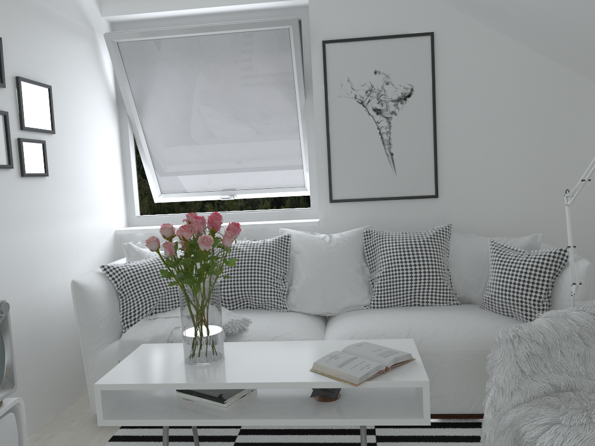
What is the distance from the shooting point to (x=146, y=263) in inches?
118

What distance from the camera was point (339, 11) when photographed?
11.1ft

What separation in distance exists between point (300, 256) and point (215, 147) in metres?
1.27

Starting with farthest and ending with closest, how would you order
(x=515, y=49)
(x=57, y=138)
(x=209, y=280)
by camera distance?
(x=515, y=49), (x=57, y=138), (x=209, y=280)

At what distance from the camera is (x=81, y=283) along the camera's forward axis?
2.65 meters

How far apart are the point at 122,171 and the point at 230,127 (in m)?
0.85

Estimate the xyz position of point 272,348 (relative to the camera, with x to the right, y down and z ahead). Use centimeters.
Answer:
(-10, 53, 218)

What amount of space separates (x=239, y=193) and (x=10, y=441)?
2518mm

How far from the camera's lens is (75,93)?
10.3ft

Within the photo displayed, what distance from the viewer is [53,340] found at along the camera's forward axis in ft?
9.23

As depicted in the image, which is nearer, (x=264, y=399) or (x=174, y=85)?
(x=264, y=399)

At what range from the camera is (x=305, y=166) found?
3.90 meters

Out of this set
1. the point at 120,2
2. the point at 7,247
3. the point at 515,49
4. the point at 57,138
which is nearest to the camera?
the point at 7,247

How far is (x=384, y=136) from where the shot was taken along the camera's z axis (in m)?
3.42

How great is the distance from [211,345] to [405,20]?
8.07ft

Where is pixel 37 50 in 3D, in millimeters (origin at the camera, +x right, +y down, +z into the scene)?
(-1402, -932, 2778)

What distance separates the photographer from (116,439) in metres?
2.50

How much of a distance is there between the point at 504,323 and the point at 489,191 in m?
1.11

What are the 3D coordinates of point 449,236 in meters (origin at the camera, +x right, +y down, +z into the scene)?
(0.90, 0.08, 3.07)

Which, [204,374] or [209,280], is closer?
[204,374]

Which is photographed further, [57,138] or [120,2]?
[120,2]

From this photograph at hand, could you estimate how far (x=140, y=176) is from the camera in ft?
26.7

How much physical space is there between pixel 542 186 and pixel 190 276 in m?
2.49
